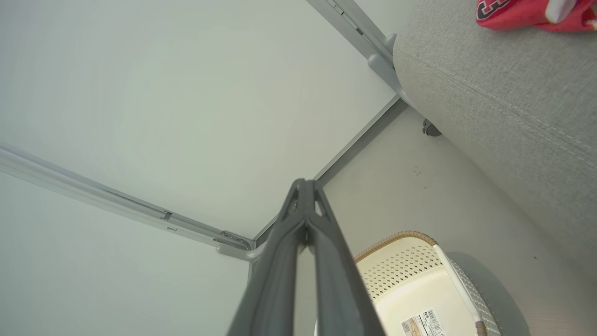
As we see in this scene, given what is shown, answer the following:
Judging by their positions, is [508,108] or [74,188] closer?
[508,108]

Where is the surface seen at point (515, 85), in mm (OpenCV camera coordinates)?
(196, -73, 197)

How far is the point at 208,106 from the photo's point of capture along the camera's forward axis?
2.423ft

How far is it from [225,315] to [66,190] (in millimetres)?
722

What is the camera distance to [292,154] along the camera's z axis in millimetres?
869

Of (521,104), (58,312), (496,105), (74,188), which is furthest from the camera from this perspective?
(74,188)

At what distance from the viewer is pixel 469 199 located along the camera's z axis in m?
0.50

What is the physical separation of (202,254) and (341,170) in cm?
66.5

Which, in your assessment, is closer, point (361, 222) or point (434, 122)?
point (434, 122)

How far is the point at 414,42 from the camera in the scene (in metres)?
0.36

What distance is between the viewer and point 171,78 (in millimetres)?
677

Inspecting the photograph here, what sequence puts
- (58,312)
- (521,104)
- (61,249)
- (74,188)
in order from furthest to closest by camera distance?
(74,188) > (61,249) > (58,312) > (521,104)

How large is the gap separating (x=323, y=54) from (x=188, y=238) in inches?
33.78

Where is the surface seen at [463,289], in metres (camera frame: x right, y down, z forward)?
(0.219, 0.162, 0.295)

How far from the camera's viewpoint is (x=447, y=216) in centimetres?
52.0

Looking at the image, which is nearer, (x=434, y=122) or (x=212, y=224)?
(x=434, y=122)

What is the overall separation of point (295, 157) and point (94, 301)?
0.76m

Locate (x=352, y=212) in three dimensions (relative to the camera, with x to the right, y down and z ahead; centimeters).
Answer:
(18.9, 15.4, 78.2)

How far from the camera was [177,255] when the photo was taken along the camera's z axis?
862mm

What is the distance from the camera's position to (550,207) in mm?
195

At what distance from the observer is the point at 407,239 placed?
0.43 meters

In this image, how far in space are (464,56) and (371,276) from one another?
447 millimetres

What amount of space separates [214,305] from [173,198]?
0.45m
